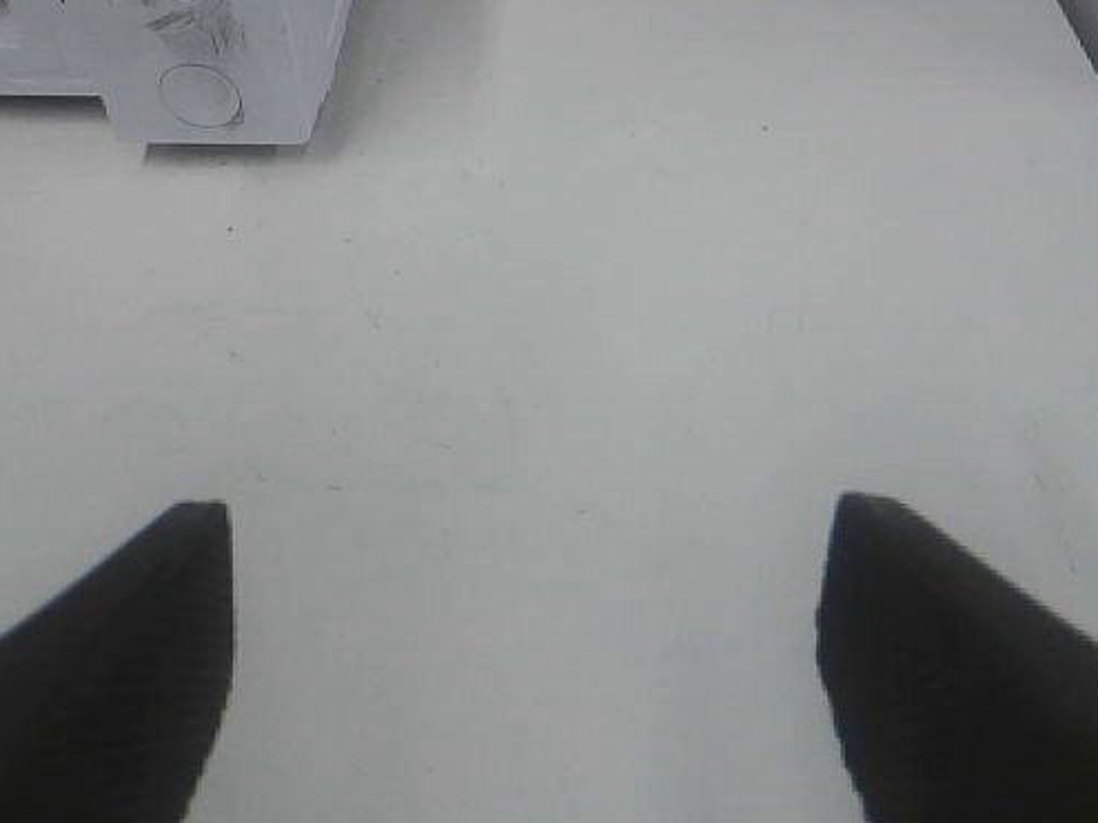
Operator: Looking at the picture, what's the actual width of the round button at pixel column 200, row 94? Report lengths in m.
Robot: 0.035
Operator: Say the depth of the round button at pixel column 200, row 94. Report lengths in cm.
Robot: 50.7
